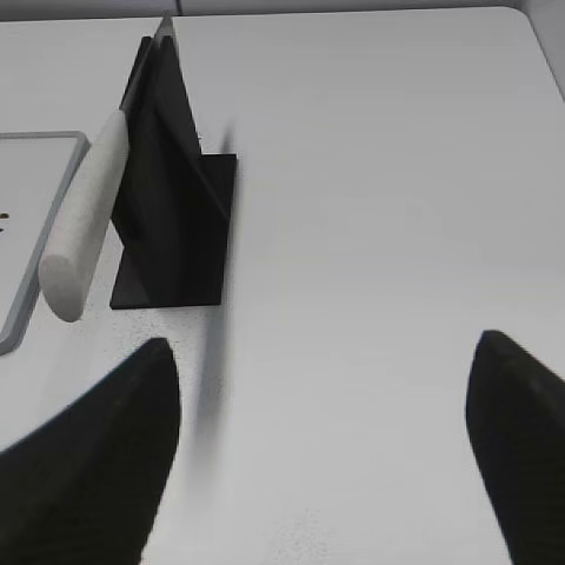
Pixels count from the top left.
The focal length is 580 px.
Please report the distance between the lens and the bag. bag not found
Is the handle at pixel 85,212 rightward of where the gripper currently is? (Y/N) N
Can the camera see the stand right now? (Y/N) Y
